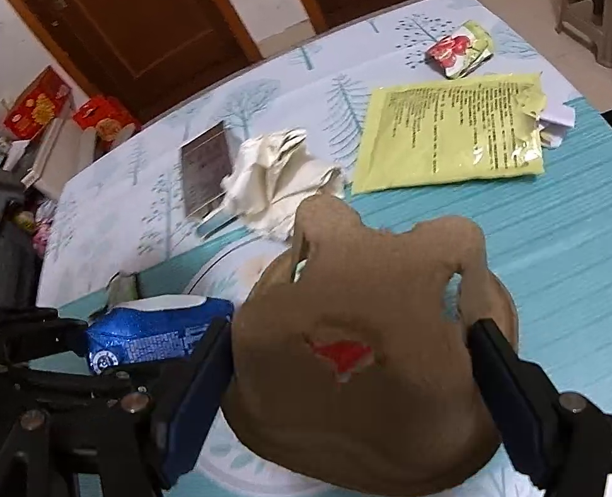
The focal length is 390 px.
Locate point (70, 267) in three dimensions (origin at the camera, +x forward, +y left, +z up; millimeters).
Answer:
(422, 298, -28)

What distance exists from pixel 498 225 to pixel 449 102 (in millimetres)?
110

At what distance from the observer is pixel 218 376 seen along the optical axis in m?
0.10

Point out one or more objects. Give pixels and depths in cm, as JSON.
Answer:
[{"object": "brown paper bag", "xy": [370, 368], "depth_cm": 9.7}, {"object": "table", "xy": [604, 267], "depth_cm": 18.7}]

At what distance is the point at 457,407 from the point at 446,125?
23.2 centimetres

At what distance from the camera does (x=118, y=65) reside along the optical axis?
1.81m

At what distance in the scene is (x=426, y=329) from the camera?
0.314ft

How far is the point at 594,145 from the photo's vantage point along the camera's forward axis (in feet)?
0.73

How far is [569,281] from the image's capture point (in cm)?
19.4

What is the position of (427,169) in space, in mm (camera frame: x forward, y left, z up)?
(264, -87, 56)

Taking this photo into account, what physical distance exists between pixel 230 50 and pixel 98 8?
0.80m

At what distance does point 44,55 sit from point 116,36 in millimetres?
419

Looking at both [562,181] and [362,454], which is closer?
[362,454]

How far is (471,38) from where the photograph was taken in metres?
0.29

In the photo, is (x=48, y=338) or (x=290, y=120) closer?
(x=48, y=338)

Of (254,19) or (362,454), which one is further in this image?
(254,19)

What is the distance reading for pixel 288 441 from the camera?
0.339 ft

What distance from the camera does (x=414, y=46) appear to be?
351mm
